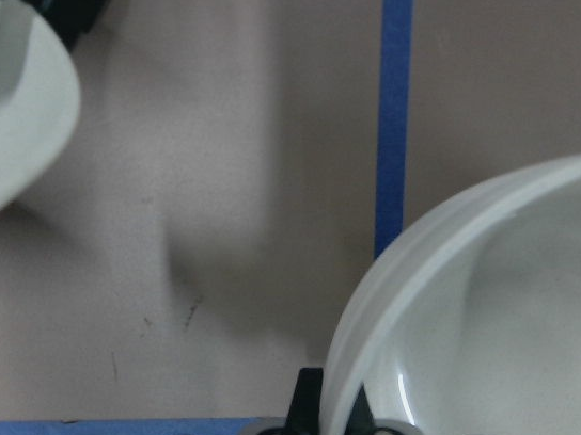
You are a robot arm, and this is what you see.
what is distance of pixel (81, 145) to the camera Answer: 16.6 cm.
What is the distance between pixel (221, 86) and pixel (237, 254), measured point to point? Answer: 5.8 cm.
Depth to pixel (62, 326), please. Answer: 17.8 cm.
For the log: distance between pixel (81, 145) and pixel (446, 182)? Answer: 12.6 cm.
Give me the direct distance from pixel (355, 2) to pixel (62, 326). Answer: 15.2 cm.
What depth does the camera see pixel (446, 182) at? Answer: 17.5 cm.
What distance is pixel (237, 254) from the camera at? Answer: 17.6 cm.
